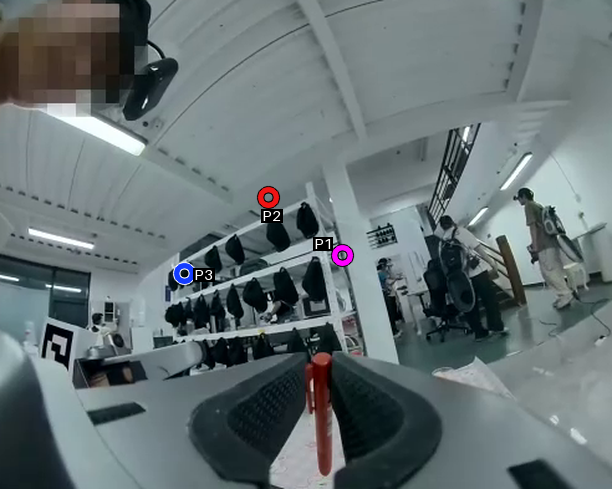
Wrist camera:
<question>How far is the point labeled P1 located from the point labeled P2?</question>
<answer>1.38 metres.</answer>
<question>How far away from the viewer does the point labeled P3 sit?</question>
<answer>1.85 metres.</answer>
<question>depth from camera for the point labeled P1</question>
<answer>1.69 metres.</answer>
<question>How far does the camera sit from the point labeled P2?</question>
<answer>2.50 metres.</answer>
